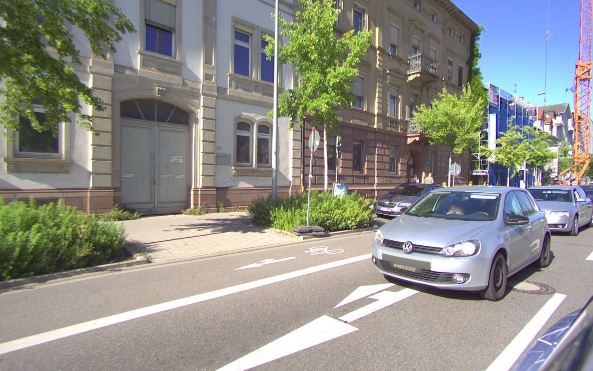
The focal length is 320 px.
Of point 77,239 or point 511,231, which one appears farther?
point 77,239

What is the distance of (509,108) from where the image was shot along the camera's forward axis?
3138 centimetres

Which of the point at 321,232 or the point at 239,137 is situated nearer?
the point at 321,232

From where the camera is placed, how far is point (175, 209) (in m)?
12.0

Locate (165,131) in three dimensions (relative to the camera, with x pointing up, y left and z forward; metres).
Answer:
(1.94, 4.84, 11.74)

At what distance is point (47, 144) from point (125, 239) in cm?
444

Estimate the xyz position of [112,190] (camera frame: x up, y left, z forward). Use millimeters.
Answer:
(-145, 5910, 10174)

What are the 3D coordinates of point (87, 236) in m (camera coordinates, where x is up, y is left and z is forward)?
(-0.88, 3.73, 5.67)

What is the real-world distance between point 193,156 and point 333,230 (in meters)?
6.02

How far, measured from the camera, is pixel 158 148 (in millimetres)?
11599

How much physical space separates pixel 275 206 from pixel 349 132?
9354 millimetres

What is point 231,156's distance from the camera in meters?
13.0

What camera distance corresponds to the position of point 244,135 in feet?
45.2

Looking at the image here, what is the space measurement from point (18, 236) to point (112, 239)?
154 cm

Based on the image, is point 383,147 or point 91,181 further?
point 383,147

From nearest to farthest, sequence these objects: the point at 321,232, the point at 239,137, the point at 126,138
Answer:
the point at 321,232 → the point at 126,138 → the point at 239,137

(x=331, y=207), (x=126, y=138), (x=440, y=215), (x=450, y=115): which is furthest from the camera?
(x=450, y=115)

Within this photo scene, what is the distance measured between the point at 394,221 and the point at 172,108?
9.72 meters

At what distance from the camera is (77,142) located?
9.60 metres

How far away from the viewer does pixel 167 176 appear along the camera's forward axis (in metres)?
11.8

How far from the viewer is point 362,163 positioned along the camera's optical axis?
1905 cm

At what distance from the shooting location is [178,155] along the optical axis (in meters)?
12.1

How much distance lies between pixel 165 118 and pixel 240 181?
374 centimetres
